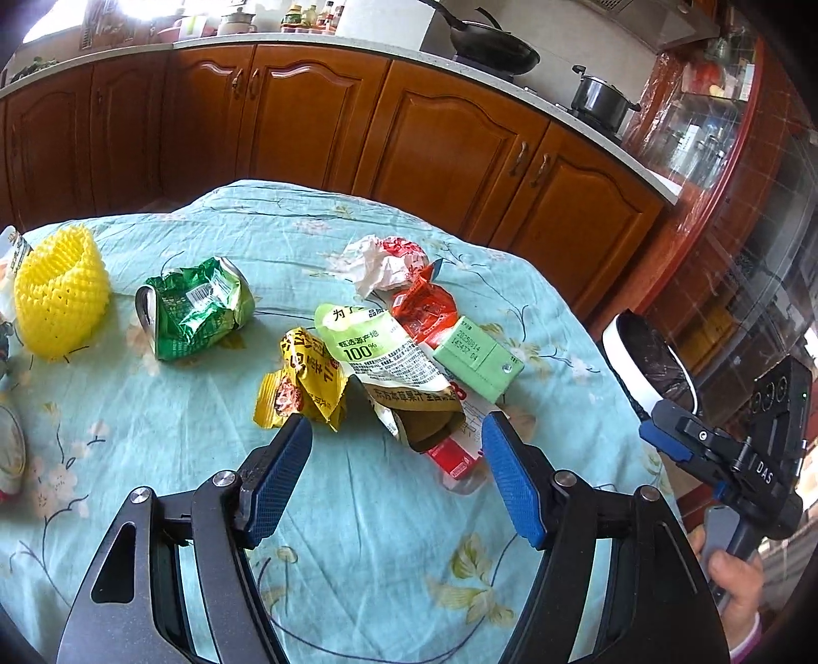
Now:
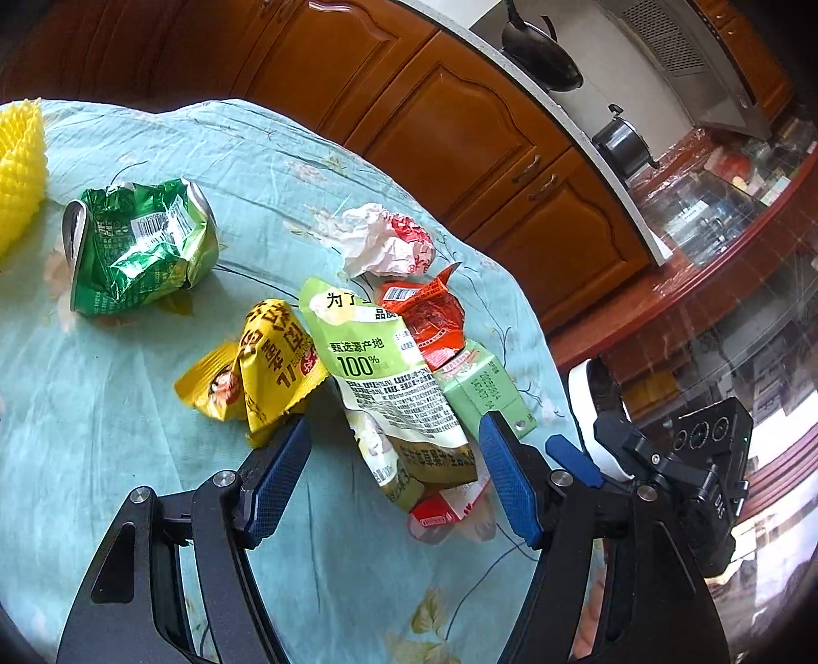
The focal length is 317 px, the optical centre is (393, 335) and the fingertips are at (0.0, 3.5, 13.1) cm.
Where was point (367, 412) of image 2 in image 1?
[369, 382]
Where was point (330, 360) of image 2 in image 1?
[338, 353]
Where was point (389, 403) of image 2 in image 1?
[385, 371]
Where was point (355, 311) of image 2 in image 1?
[354, 317]
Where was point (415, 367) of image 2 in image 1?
[402, 342]
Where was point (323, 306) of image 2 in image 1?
[332, 320]
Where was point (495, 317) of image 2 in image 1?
[510, 300]
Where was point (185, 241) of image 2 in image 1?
[228, 297]
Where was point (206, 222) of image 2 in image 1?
[240, 281]
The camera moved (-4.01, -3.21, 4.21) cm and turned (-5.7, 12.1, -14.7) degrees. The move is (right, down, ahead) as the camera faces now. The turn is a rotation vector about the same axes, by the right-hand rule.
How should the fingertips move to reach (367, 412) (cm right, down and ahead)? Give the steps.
In image 1: (369, 382)
Lens distortion: small
Corrected for the turn = (369, 382) rotated by (5.7, -12.1, 14.7) degrees = (293, 335)
Shift in y = 335 - 412 = -77 px
Pixels from centre = 335 - 335 = 0 px
Depth = (focal length * move down - pixels from centre * move ahead) / shift = (317 * (-3.21) - 0 * 4.21) / (-77) = (-1017.57 - 0) / (-77) = -1017.57 / (-77) = 13.2 cm
Right of the camera = (x - centre x) * depth / focal length = (367 - 393) * 13.2 / 317 = -1.1 cm
Down from the camera = (y - centre y) * depth / focal length = (412 - 335) * 13.2 / 317 = 3.2 cm
From the fingertips = (right, down, depth) - fingertips = (-1.1, 3.2, 13.2) - (0.0, 3.5, 13.1) = (-1.1, -0.3, 0.1) cm
Between the fingers? yes
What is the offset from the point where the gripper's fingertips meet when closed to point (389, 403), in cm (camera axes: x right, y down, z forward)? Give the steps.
In image 1: (385, 371)
Lens distortion: small
Corrected for the turn = (385, 371) rotated by (5.7, -12.1, 14.7) degrees = (312, 328)
Shift in x = 312 - 389 = -77 px
Pixels from centre = 312 - 393 = -81 px
Depth = (focal length * move right - pixels from centre * move ahead) / shift = (317 * (-4.01) - (-81) * 4.21) / (-77) = (-1271.17 - (-341.01)) / (-77) = -930.16 / (-77) = 12.1 cm
Right of the camera = (x - centre x) * depth / focal length = (389 - 393) * 12.1 / 317 = -0.2 cm
Down from the camera = (y - centre y) * depth / focal length = (403 - 335) * 12.1 / 317 = 2.6 cm
From the fingertips = (right, down, depth) - fingertips = (-0.2, 2.6, 12.1) - (0.0, 3.5, 13.1) = (-0.2, -0.9, -1.0) cm
Between the fingers? maybe
